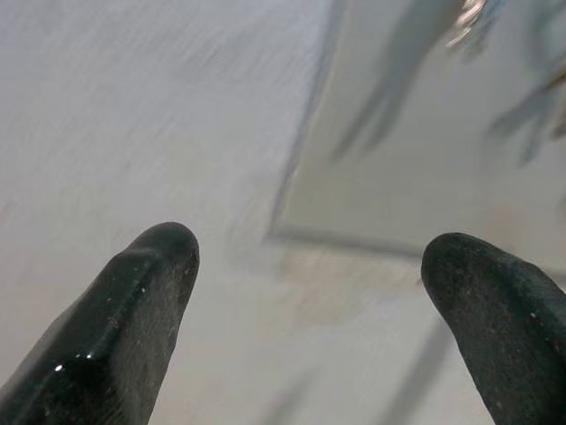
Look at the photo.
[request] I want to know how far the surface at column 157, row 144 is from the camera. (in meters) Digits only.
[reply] 0.160
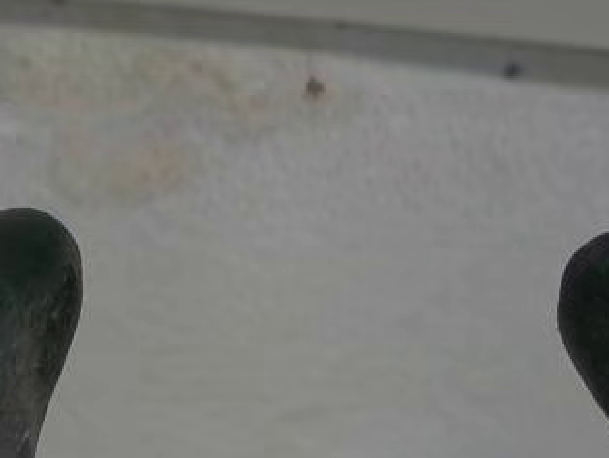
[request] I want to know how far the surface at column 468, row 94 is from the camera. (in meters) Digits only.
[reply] 0.224
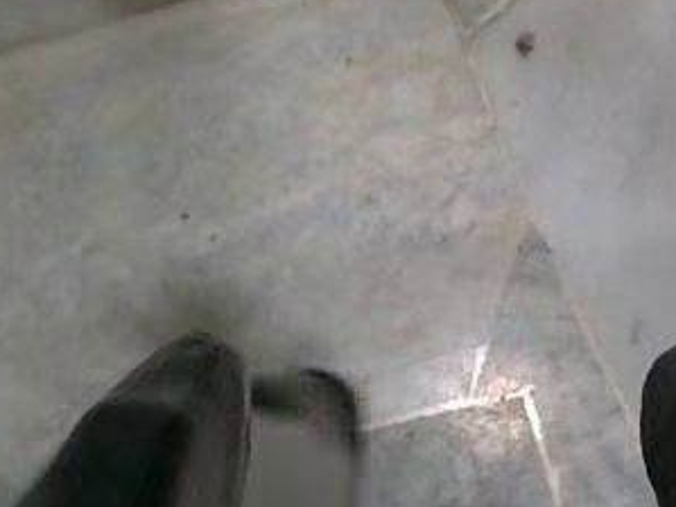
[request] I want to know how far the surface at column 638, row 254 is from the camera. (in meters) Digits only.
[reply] 0.656
